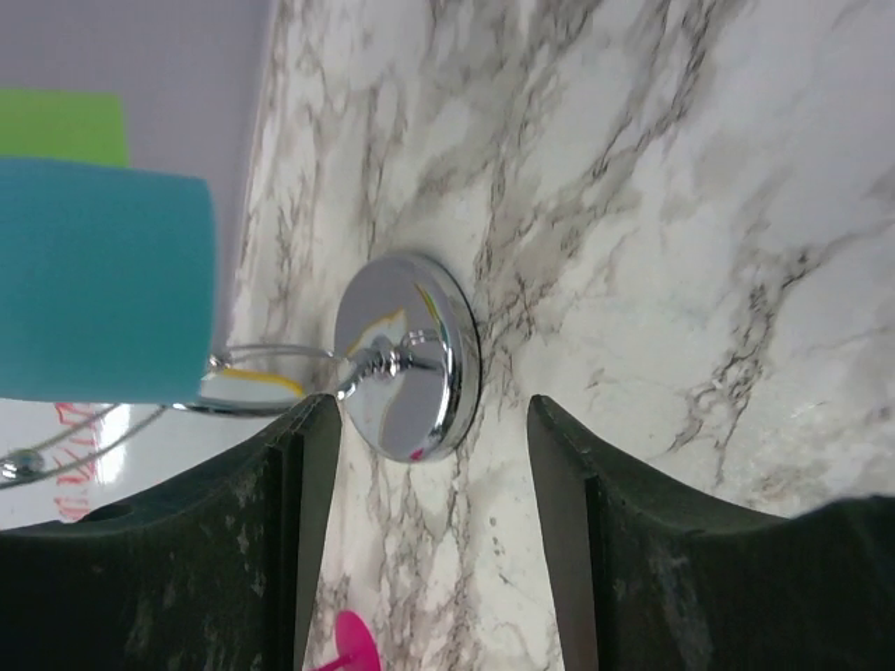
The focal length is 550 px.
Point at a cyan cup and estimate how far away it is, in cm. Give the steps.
Pixel: (106, 248)
Edge pixels: (103, 402), (108, 168)
Apparent size = √((108 − 103)² + (402 − 168)²) = 234 px
Actual size ≈ 7.6 cm
Distance = focal length × actual size ÷ apparent size = 550 × 7.6 ÷ 234 = 17.9 cm
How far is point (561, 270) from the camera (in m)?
0.29
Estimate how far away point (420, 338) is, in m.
0.35
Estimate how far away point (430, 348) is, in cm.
34.5
